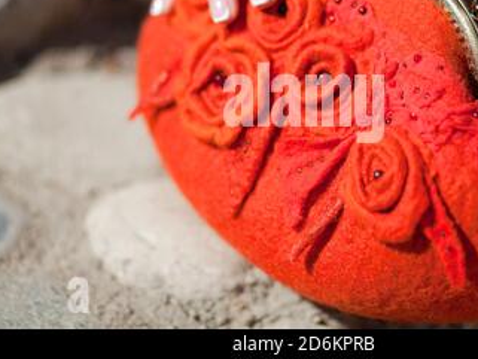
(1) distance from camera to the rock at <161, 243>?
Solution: 601 mm from the camera.
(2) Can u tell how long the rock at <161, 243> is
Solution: That's around 90 mm.
